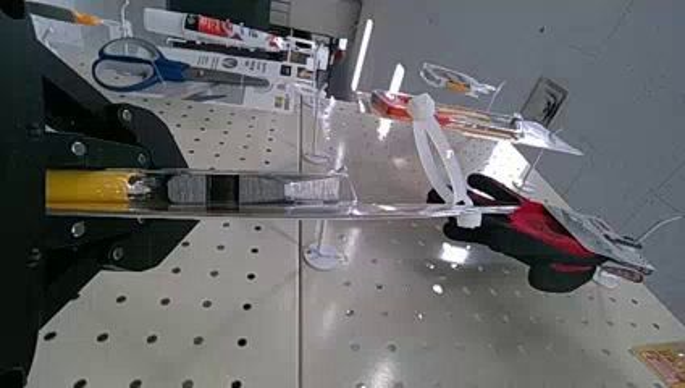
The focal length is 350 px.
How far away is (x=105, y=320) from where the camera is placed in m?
0.23

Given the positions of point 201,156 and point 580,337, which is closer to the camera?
point 580,337

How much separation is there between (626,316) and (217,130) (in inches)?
19.93

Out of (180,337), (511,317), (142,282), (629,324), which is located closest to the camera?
(180,337)

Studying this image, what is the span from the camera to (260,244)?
316 mm

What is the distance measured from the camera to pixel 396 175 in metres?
0.47

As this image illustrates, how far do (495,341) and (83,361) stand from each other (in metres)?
0.30

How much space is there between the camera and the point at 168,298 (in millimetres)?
254

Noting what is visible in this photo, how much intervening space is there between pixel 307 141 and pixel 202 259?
24.4cm

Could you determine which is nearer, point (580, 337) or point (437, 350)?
point (437, 350)

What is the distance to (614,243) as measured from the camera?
1.104 feet

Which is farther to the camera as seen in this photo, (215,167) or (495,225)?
(215,167)

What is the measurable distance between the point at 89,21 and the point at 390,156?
0.45 m

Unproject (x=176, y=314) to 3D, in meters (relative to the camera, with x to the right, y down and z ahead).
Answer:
(-0.118, 0.084, 0.246)

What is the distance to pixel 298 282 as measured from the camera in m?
0.29

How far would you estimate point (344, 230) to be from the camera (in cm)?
35.7

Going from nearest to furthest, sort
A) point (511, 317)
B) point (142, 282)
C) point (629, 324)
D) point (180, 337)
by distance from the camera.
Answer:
point (180, 337), point (142, 282), point (511, 317), point (629, 324)

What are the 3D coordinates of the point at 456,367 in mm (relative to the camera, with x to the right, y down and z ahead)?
(85, 130, 263)

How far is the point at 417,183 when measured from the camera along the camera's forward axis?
0.46 m

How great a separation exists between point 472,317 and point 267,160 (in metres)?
0.28

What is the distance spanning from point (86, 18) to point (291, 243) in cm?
43.8

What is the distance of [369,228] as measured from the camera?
36.7cm

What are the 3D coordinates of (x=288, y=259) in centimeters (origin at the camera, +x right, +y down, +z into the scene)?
(-4.9, 5.6, 30.9)
